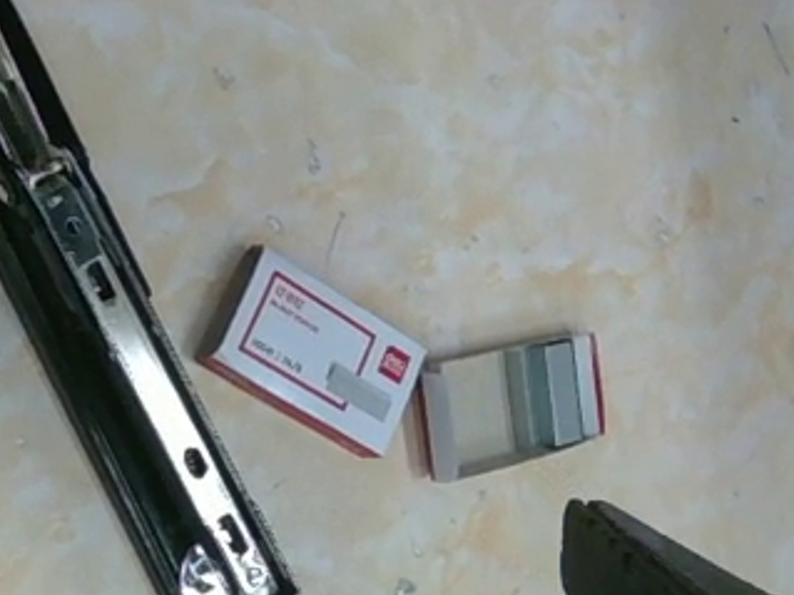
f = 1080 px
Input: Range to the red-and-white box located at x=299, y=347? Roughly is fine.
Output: 33 centimetres
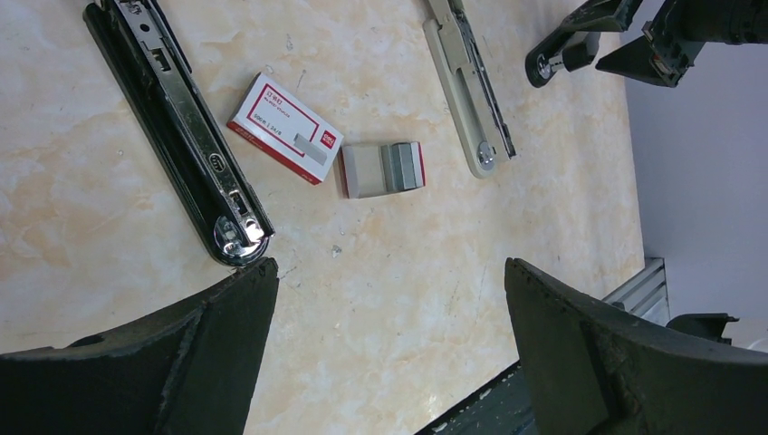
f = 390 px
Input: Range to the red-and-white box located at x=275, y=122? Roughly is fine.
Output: 24 centimetres
